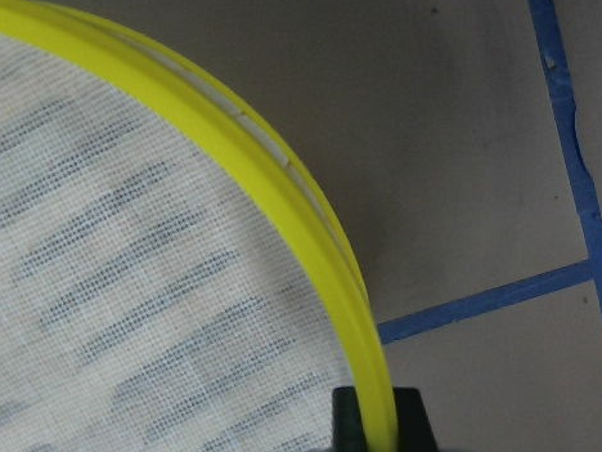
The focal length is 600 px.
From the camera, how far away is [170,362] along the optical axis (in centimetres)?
16.8

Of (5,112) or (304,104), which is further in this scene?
(304,104)

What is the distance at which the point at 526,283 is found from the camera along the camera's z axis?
26.3cm

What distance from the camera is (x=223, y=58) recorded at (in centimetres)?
24.1

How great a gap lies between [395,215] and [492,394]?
3.83 inches

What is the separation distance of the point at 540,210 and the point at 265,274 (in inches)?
5.98

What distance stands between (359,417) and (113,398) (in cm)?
7.3

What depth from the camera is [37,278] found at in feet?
0.531

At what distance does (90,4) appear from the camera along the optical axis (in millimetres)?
236

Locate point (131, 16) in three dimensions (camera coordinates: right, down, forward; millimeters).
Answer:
(-67, -83, 237)

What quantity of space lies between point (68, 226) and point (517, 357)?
0.670 feet

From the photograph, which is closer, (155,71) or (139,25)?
(155,71)

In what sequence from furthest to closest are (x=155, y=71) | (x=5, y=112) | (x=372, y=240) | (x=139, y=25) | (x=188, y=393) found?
(x=372, y=240) > (x=139, y=25) > (x=188, y=393) > (x=5, y=112) > (x=155, y=71)

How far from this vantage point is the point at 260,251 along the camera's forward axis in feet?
0.509

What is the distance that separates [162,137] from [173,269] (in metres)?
0.035

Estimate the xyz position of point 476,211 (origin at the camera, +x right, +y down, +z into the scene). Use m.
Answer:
(0.076, -0.006, 0.256)

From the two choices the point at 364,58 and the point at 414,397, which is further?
the point at 364,58

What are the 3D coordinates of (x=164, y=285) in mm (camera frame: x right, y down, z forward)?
(-36, 16, 161)

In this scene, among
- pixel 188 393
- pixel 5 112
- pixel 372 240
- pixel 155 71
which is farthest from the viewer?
pixel 372 240

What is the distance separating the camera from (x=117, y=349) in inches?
6.59

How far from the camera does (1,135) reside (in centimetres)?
15.0

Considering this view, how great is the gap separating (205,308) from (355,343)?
53 mm

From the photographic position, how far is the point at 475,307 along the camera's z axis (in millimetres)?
265
